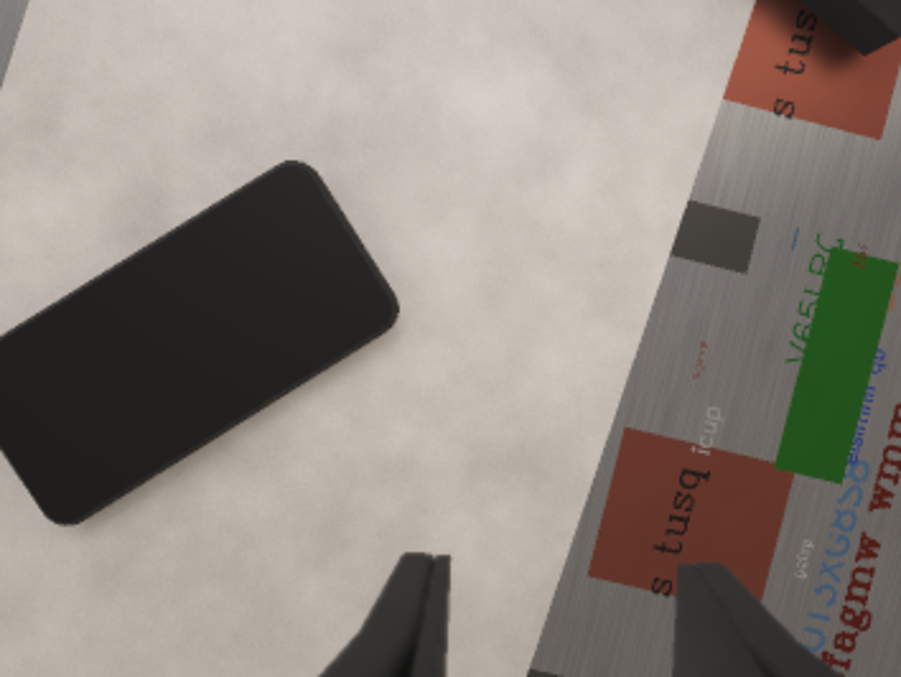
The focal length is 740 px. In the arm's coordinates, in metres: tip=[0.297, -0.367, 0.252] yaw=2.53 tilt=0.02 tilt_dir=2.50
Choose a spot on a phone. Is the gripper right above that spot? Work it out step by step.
Phone: at (179, 342)
Spot straight below the gripper: (508, 373)
Error right in the picture ≈ -0.125 m
Error up in the picture ≈ 0.008 m
Picture right, in the arm's axes = (cos(yaw), sin(yaw)) = (cos(2.53), sin(2.53)) = (-0.819, 0.574)
Picture up, in the arm's axes = (-sin(yaw), cos(yaw)) = (-0.574, -0.819)
Move = error right × picture right + error up × picture up = -0.125 × (-0.819, 0.574) + 0.008 × (-0.574, -0.819) = (0.098, -0.078) m
Target = tip + move = (0.297, -0.367) + (0.098, -0.078) = (0.395, -0.445) m
Distance to move = √(0.098² + (-0.078)²) = 0.125 m
Lined up (within 0.02 m)? 0.125 ≥ 0.02, so no
